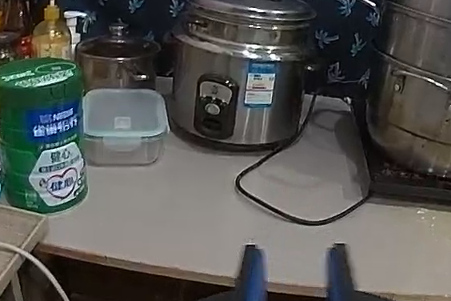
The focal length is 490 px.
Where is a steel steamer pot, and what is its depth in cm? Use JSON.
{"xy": [242, 38], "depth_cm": 78.2}
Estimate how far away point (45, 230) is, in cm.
55.7
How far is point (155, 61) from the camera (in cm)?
104.8
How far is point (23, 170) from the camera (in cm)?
56.9
